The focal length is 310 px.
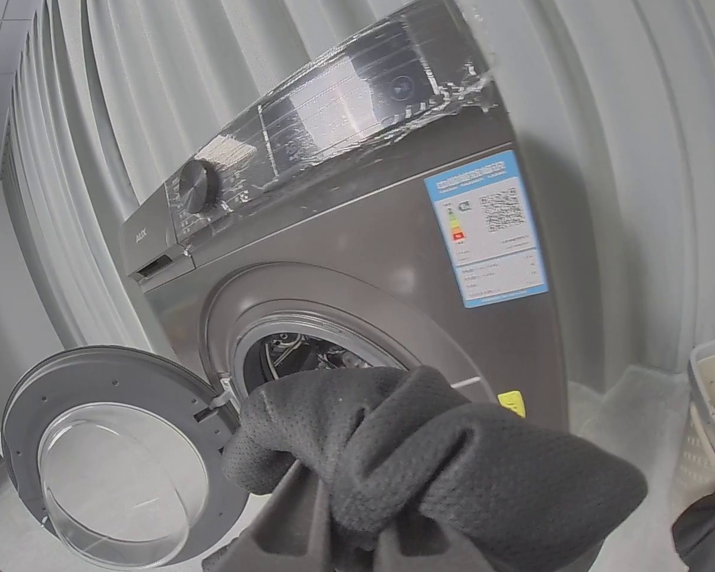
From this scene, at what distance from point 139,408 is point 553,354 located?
542mm

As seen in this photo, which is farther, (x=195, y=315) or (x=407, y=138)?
(x=195, y=315)

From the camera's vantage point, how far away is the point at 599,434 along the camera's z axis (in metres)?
0.617

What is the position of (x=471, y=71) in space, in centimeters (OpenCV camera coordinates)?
(7.4, -13.7, 16.5)

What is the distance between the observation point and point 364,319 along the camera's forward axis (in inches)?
12.00

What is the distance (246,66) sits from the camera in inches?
30.01

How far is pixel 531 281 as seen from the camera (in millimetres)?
214

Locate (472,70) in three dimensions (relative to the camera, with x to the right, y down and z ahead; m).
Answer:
(0.075, -0.137, 0.165)

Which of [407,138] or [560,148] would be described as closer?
[407,138]

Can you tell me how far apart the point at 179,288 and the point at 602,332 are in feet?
2.959

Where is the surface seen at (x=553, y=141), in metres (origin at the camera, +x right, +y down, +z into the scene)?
(0.422, -0.306, 0.555)

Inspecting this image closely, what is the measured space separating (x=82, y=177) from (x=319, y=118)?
151.3 centimetres

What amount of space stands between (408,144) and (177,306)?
16.09 inches

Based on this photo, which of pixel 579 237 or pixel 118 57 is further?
pixel 118 57

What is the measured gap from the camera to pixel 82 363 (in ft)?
1.159

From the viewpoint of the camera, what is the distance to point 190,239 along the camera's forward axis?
0.343 metres

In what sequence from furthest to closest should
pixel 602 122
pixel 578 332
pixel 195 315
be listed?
1. pixel 578 332
2. pixel 602 122
3. pixel 195 315

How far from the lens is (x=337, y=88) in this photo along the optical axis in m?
0.210

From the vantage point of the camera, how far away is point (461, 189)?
0.209m

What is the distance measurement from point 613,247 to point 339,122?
71.1 cm

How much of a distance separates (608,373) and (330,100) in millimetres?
912

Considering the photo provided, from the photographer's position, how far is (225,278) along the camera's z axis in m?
0.359

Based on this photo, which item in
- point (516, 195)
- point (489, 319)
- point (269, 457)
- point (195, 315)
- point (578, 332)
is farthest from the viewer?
point (578, 332)
